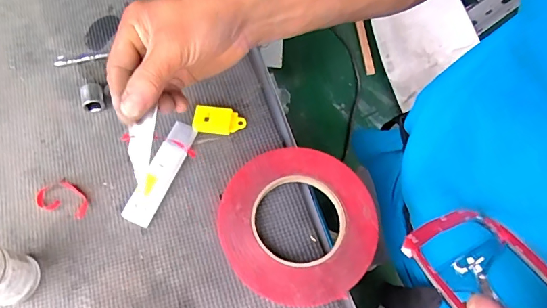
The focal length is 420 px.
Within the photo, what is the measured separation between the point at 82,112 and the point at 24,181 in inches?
3.40

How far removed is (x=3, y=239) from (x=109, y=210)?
0.098 metres

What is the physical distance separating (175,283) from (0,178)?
8.02 inches

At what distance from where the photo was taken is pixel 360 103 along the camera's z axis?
1.528m

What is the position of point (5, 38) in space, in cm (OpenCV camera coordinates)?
(-30.2, -12.9, 45.2)

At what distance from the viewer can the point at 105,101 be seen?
426 millimetres

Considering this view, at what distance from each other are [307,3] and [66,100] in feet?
0.882

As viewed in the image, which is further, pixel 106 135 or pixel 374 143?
pixel 374 143

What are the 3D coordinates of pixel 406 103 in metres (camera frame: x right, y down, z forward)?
(0.468, -0.178, 1.513)

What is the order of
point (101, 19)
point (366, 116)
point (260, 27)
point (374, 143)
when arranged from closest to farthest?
point (260, 27)
point (101, 19)
point (374, 143)
point (366, 116)

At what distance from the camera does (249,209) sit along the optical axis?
376 millimetres

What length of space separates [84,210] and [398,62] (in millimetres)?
1331

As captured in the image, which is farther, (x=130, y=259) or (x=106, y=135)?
(x=106, y=135)

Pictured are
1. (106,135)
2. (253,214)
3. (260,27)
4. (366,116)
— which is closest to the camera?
(260,27)

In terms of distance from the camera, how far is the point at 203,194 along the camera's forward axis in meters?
0.392

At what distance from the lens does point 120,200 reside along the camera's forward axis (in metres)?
0.389

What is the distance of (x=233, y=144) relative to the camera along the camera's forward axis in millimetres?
413

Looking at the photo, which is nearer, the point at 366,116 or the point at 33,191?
the point at 33,191

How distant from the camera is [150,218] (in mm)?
380

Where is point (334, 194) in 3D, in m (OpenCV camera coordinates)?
(0.055, 0.036, 0.385)

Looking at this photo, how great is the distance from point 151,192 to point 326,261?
0.166 m

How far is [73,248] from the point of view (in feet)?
1.215

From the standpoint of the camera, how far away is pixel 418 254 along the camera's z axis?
0.881 feet
